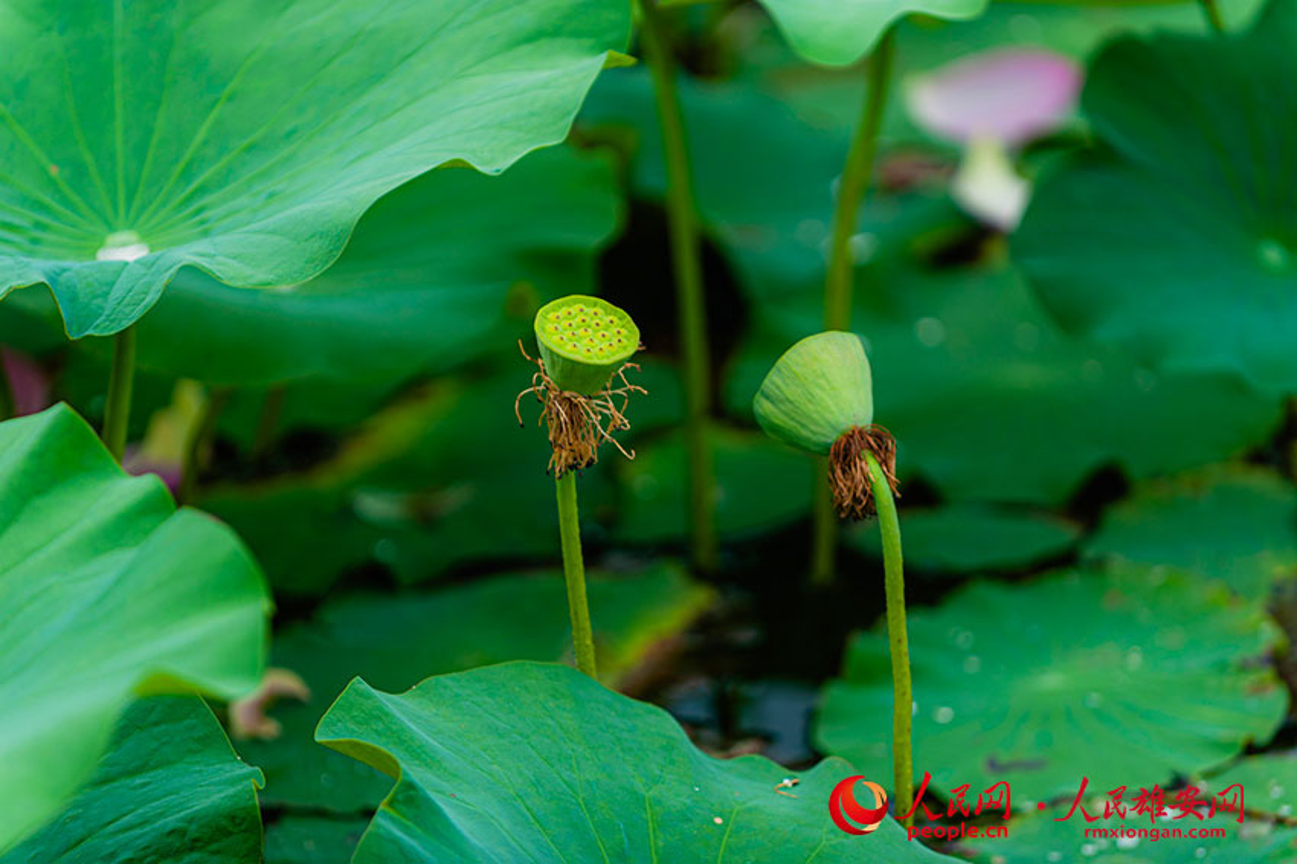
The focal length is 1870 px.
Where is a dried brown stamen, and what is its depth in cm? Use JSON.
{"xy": [579, 417], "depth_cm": 95.3}
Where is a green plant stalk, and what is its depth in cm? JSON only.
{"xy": [843, 270], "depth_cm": 130.7}
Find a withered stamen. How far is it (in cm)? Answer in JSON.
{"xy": [859, 469], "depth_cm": 97.3}
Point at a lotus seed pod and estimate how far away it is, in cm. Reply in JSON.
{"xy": [817, 393], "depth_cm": 96.3}
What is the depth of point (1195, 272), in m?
1.334
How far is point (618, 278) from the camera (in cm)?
181.8
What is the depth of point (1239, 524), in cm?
139.7
